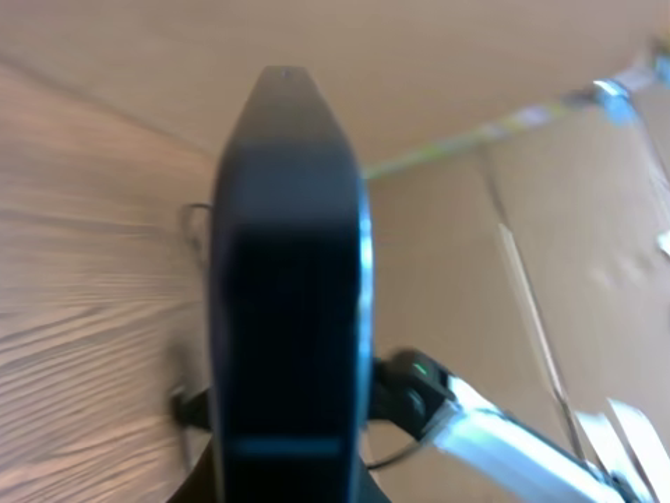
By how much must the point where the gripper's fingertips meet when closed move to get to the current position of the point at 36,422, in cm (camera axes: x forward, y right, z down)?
(25.1, -23.3, 10.6)

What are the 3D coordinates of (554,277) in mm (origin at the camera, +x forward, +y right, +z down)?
(1028, 473, 56)

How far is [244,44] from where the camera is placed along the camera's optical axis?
0.526 m

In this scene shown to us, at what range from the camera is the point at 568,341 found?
101.2 centimetres

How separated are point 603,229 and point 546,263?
0.129 metres

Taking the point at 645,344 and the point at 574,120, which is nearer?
the point at 645,344

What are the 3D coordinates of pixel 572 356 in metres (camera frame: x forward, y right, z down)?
(1.008, 0.502, 0.224)

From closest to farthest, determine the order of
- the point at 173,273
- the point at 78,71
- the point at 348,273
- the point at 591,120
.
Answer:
1. the point at 348,273
2. the point at 78,71
3. the point at 173,273
4. the point at 591,120

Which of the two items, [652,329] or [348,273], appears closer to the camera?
[348,273]

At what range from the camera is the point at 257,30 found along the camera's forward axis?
0.513 metres

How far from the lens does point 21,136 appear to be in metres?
0.415

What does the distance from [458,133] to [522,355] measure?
51.3 cm

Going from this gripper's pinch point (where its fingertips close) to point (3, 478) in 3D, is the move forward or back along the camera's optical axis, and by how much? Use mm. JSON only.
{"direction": "forward", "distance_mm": 215}

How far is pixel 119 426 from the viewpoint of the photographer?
0.423 meters

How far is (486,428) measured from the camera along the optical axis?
44.0 cm

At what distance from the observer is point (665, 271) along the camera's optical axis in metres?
0.967

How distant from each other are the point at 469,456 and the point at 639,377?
2.356ft

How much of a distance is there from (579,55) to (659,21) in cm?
11.9

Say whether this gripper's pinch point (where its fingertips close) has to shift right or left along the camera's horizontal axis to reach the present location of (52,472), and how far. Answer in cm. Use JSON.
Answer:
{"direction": "left", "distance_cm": 22.0}

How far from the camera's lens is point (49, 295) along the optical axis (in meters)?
0.392

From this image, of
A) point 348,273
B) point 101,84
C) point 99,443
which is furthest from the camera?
point 101,84

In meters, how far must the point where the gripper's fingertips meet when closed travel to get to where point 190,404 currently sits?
0.484

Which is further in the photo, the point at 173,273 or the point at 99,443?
the point at 173,273

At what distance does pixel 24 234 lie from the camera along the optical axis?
38.7 cm

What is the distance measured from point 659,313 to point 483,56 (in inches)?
25.29

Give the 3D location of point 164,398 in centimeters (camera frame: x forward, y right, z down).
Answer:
(49.3, -19.3, 16.6)

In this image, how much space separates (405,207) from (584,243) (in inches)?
15.36
